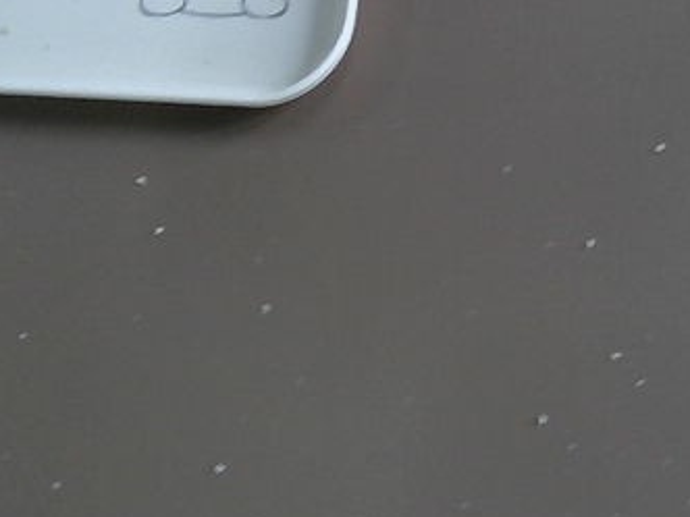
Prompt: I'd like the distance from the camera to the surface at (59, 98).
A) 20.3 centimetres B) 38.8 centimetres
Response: B

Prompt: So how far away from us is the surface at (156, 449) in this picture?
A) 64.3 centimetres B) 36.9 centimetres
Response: B

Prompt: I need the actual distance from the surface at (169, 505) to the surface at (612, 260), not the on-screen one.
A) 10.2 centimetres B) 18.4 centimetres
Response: B

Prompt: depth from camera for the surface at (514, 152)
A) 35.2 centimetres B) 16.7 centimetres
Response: A

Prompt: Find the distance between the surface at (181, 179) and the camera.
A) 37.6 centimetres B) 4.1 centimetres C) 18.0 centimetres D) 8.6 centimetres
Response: A

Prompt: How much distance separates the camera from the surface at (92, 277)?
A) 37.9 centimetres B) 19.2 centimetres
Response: A

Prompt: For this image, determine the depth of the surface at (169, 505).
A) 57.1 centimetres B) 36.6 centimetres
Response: B

